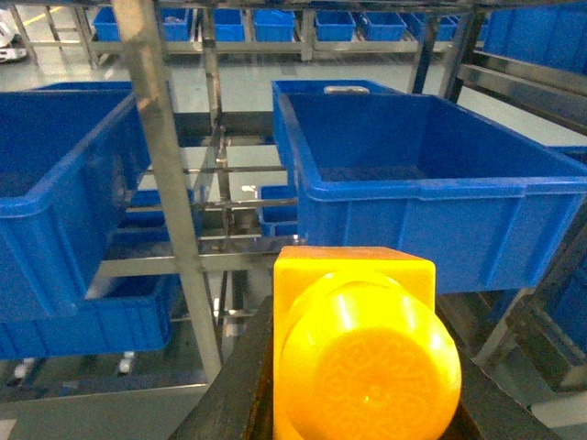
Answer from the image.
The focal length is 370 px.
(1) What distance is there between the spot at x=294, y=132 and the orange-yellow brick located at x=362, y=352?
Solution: My estimate is 20.0 inches.
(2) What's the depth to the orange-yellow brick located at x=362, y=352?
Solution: Somewhere near 2.4 inches.
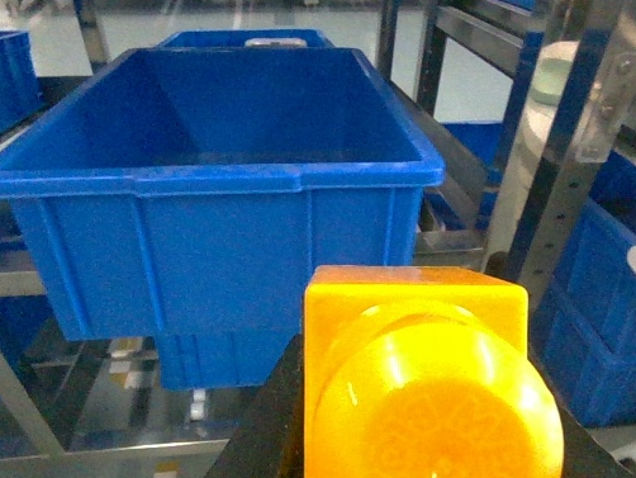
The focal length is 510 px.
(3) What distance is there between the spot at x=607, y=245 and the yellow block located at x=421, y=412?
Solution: My estimate is 28.5 inches.
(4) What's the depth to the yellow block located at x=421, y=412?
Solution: Somewhere near 2.4 inches.
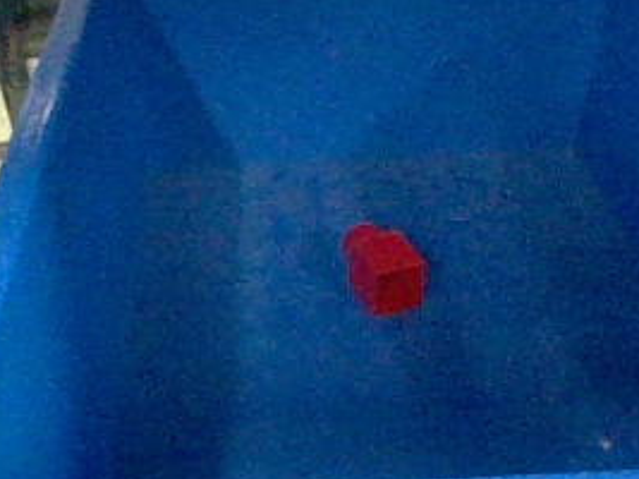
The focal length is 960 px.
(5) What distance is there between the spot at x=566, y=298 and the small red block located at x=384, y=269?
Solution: My estimate is 4.4 inches.
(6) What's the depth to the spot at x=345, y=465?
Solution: Somewhere near 18.8 inches.
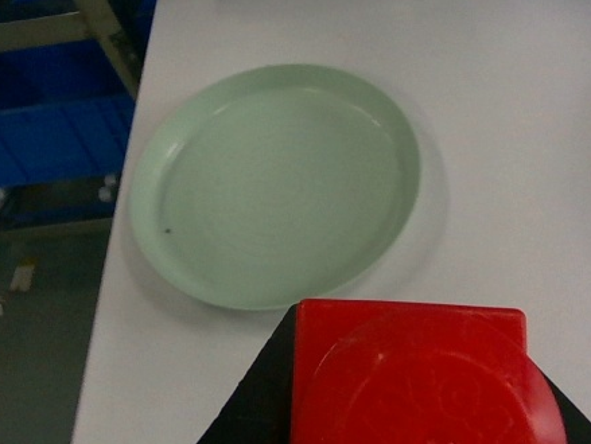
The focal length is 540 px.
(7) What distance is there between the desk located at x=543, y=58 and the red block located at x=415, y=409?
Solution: My estimate is 14.8 inches.
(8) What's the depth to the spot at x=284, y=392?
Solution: Somewhere near 3.0 inches.
